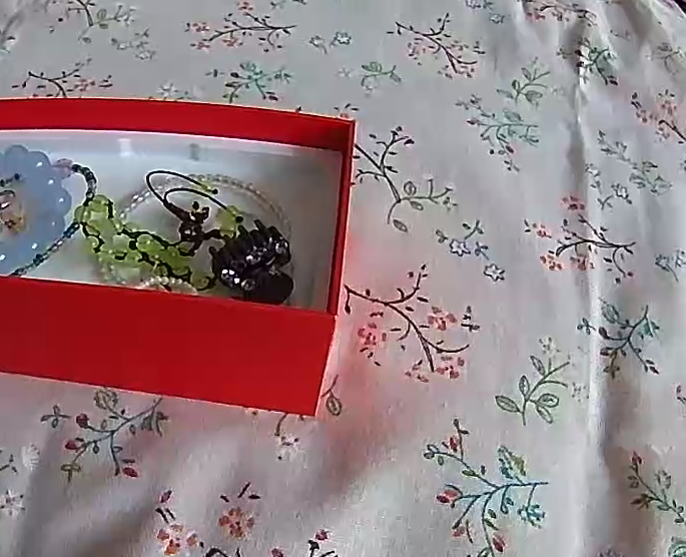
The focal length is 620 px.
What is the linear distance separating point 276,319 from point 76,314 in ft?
0.20

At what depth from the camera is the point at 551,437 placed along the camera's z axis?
21.4 cm

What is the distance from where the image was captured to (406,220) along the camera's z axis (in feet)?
0.89

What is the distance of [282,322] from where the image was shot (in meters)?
0.17

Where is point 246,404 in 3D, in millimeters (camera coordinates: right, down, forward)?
(-32, 42, 201)

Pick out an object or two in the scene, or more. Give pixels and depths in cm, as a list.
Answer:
- floral bedspread (471, 209): 27.8 cm

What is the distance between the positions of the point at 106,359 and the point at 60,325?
0.02 metres

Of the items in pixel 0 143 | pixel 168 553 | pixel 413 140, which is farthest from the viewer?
pixel 413 140

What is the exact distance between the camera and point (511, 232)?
0.897ft

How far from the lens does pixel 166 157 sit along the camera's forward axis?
0.23m

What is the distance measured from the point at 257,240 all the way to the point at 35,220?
83 millimetres

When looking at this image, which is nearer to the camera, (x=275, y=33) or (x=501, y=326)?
(x=501, y=326)

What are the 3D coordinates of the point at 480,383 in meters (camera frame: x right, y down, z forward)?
(0.051, 0.037, 0.223)

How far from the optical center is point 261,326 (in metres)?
0.17

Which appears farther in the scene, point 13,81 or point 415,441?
point 13,81

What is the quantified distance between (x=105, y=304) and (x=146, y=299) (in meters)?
0.01

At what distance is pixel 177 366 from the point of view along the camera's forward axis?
0.19 metres

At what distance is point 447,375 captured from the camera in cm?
22.5
